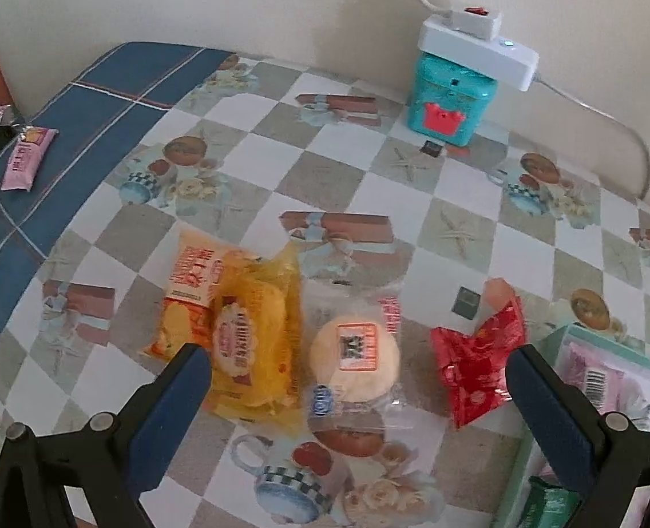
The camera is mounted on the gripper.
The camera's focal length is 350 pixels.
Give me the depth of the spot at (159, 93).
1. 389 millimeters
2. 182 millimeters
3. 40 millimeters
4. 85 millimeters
1.
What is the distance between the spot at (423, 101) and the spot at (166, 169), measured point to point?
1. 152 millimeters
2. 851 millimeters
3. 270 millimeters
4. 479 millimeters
3.
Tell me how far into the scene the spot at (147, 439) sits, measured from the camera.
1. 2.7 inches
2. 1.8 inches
1.
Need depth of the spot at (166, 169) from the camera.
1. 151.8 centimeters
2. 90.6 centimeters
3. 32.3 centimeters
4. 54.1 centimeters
3.
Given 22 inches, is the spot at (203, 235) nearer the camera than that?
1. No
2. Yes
2.
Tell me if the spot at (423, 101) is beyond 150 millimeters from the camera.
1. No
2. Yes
2.
